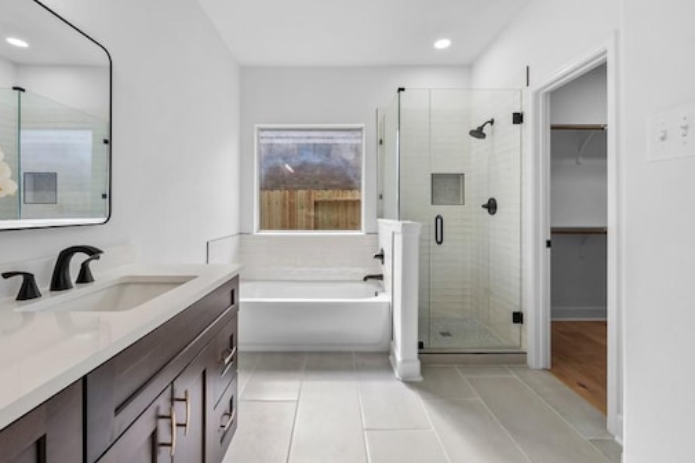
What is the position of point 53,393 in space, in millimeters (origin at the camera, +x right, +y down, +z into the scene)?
(-474, 259, 630)

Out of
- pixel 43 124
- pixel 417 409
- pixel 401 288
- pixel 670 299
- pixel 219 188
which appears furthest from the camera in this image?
pixel 219 188

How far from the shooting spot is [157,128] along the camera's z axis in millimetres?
2115

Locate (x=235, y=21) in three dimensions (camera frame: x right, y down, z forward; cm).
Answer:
(-89, -166, 298)

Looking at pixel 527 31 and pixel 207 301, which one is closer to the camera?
pixel 207 301

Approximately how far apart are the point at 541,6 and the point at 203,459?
3.18 m

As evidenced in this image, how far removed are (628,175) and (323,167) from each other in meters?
3.20

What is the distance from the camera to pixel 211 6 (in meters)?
2.74

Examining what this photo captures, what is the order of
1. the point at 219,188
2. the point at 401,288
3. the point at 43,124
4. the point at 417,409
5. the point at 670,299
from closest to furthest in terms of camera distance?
the point at 670,299, the point at 43,124, the point at 417,409, the point at 401,288, the point at 219,188

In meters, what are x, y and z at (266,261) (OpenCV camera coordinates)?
(-0.82, 0.29, 3.96)

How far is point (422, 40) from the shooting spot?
3369 mm

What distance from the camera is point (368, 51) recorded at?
358 centimetres

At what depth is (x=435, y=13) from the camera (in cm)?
290

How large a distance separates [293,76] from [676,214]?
11.8 feet

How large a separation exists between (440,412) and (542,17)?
8.53ft

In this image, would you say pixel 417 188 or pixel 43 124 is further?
pixel 417 188

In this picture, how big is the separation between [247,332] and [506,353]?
1962 mm

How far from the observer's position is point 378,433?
207cm

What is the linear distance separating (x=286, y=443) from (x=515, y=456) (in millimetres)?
1080

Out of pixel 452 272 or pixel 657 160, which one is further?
pixel 452 272

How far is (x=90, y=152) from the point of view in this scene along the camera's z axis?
4.97ft

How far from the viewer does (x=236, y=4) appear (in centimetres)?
273

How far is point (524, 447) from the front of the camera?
1996 millimetres
